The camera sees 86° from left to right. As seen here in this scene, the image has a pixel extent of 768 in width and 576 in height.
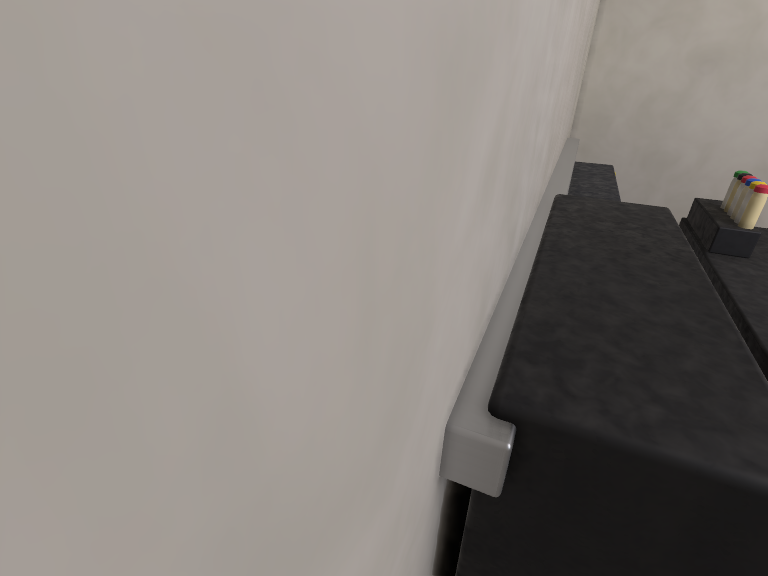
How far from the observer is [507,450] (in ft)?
1.966

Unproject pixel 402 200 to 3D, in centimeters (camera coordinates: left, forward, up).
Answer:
(-1.2, 25.6, 5.5)

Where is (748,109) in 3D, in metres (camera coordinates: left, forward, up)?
(-3.241, 3.655, 1.587)

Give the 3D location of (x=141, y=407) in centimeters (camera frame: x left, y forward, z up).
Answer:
(6.5, 11.1, -3.2)

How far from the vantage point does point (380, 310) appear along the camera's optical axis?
0.861 ft

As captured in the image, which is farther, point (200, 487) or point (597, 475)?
point (597, 475)

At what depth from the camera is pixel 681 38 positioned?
3.641 metres

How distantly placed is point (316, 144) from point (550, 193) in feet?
6.283

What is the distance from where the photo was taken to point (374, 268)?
0.238 meters

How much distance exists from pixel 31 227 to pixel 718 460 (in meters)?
0.735

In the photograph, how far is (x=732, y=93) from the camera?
365.4 centimetres

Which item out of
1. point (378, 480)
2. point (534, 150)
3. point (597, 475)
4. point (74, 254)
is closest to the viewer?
point (74, 254)

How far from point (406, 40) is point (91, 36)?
6.60 inches

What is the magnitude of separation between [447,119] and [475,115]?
0.092 meters

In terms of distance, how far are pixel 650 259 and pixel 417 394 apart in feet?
3.402

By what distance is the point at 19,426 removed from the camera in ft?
0.277

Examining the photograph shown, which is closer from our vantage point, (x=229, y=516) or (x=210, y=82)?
(x=210, y=82)

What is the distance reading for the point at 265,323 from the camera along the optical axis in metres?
0.154

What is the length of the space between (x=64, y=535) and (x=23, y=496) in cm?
1.8

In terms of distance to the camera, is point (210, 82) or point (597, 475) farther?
point (597, 475)

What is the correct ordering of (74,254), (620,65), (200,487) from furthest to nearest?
(620,65) > (200,487) > (74,254)

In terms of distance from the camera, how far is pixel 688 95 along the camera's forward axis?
3783 millimetres

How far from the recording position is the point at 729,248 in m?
2.348
